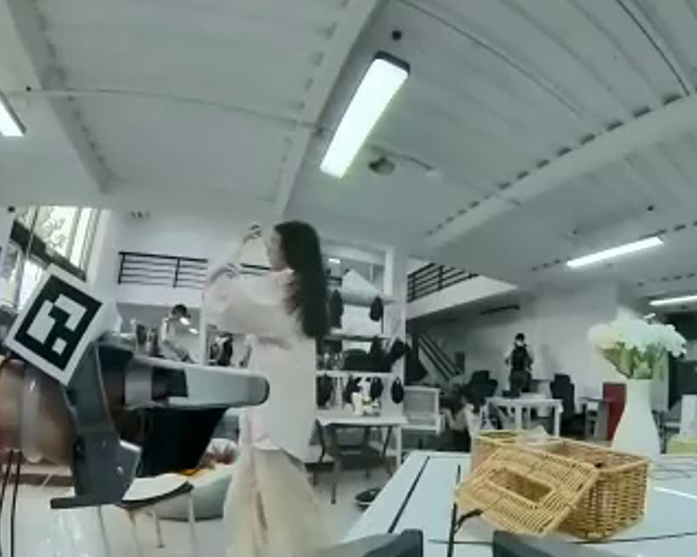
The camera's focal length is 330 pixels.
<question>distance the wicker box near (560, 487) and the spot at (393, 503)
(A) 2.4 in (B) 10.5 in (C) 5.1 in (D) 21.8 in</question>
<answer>B</answer>
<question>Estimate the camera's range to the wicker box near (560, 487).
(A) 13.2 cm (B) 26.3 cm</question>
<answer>B</answer>
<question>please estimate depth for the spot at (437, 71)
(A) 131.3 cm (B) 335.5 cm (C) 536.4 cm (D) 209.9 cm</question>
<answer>D</answer>
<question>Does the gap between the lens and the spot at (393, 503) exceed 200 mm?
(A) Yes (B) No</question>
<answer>A</answer>
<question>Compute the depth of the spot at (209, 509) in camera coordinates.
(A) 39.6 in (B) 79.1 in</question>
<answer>B</answer>
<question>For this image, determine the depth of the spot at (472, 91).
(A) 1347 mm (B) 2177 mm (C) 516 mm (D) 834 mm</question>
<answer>B</answer>
